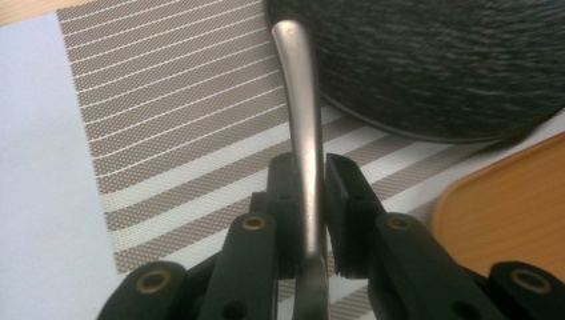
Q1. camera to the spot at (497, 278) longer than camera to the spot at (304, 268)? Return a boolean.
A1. false

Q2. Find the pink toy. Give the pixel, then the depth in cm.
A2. I can't answer that: there isn't a pink toy in the photo.

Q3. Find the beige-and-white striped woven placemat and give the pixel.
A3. (167, 126)

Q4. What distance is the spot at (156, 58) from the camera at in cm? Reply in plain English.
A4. The spot at (156, 58) is at a depth of 19.5 cm.

